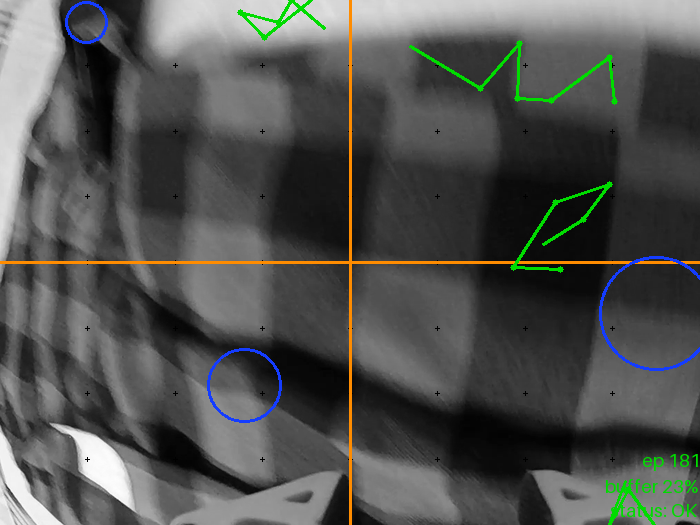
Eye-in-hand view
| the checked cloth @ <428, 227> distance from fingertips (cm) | 7.6 |
